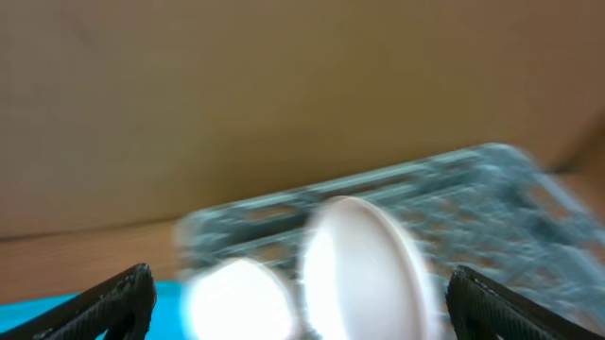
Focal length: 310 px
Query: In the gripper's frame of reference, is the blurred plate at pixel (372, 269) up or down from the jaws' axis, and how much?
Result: Down 158 millimetres
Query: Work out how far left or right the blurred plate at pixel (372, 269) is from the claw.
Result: Right 75 millimetres
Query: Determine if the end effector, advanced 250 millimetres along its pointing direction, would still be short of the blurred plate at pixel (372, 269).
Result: No
